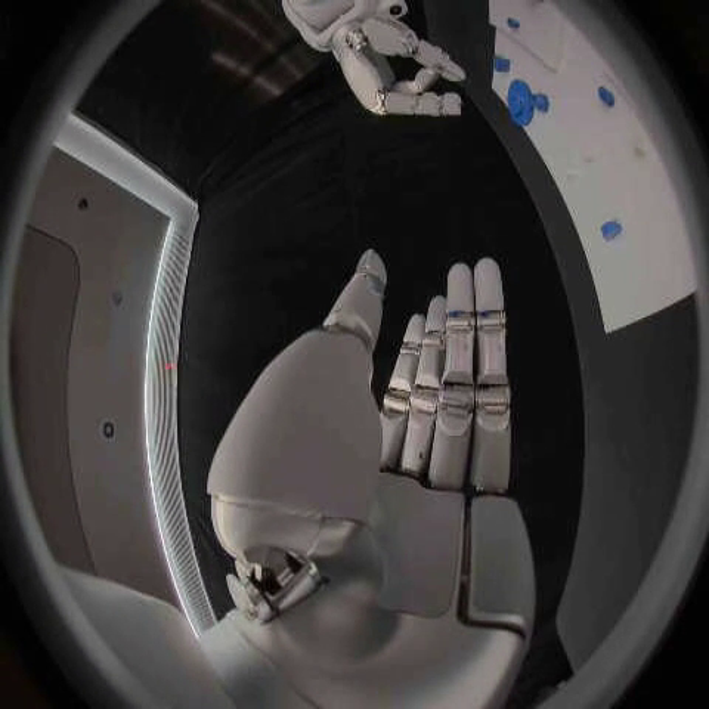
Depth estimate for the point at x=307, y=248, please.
It's about 32.0 in away.
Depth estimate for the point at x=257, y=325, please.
It's about 33.2 in away.
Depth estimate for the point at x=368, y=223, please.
It's about 28.0 in away.
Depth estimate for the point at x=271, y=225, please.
It's about 36.2 in away.
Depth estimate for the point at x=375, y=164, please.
It's about 29.1 in away.
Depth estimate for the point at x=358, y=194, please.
It's about 29.6 in away.
